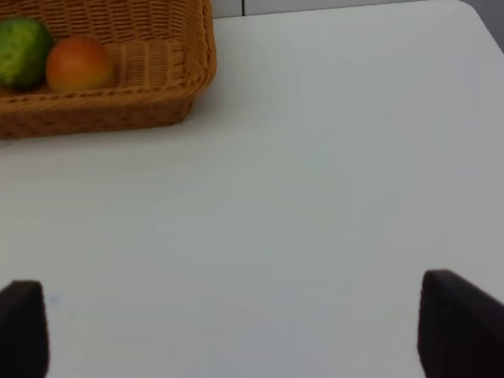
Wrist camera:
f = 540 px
| finger-to-green citrus fruit gap | 44.7 cm. |
